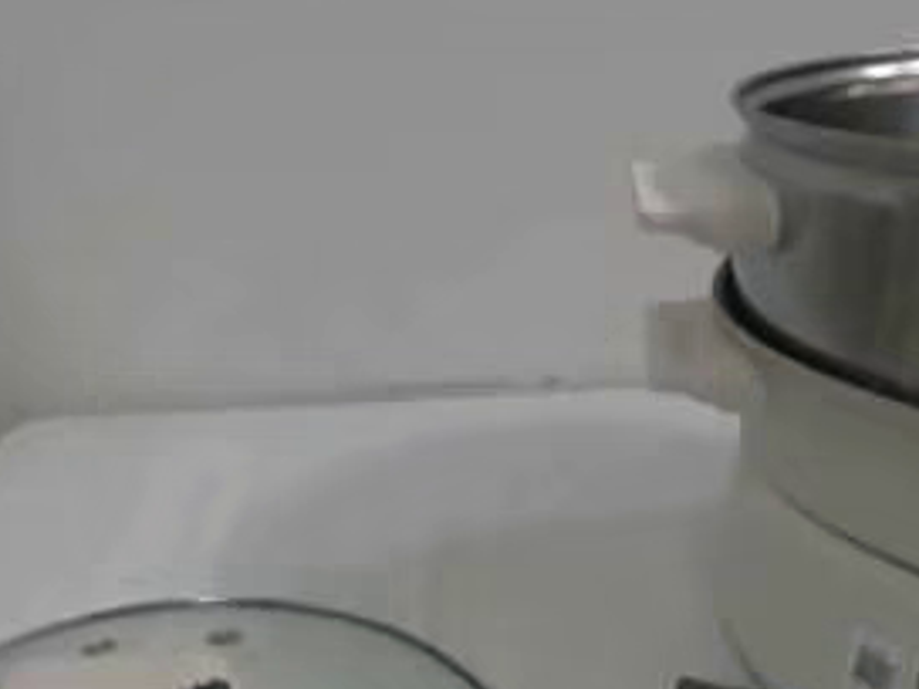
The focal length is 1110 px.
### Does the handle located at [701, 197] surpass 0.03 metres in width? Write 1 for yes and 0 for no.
1

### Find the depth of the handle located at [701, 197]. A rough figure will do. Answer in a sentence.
Along the camera's viewing axis, the handle located at [701, 197] is 0.37 metres out.

